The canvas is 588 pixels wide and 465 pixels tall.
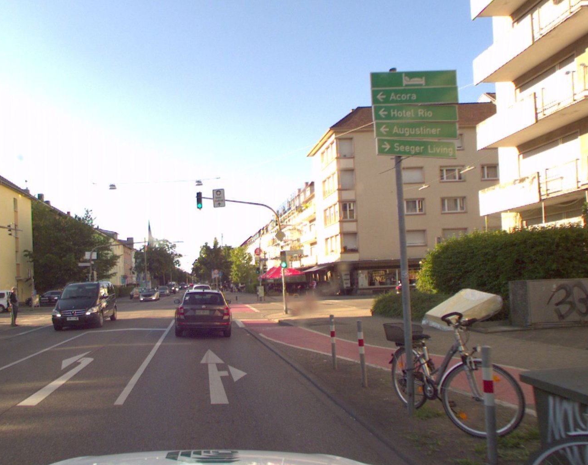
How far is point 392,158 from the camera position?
18.9 feet

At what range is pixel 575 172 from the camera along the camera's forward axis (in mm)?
18991

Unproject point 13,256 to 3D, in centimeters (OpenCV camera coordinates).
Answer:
(-2843, 216, 4000)

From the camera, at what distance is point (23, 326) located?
18790mm

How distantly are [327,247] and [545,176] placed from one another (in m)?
25.9

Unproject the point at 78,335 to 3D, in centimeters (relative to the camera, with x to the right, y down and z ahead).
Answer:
(-712, 331, 1322)

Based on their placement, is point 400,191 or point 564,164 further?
point 400,191

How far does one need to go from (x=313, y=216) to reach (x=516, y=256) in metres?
39.3

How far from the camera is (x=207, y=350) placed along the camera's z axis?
10152 mm

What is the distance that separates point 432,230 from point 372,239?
5.36 meters

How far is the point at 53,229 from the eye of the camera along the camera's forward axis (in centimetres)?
4275

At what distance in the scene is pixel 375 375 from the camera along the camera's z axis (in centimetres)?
710

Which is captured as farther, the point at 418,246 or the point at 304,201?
the point at 304,201

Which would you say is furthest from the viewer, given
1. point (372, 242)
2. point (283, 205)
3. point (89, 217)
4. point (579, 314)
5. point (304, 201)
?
point (283, 205)

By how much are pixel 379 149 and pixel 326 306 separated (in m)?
21.5

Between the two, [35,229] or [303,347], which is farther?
[35,229]

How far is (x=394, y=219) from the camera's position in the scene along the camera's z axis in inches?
1659

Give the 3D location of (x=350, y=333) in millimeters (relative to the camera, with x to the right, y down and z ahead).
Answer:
(1435, 2778, 12646)

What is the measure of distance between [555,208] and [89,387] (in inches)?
743

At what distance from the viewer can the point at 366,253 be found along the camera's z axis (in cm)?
4124

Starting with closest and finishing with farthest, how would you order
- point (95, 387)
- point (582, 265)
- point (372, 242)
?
point (95, 387) < point (582, 265) < point (372, 242)

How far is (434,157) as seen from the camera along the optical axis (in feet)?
19.1

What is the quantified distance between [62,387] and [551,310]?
37.3ft
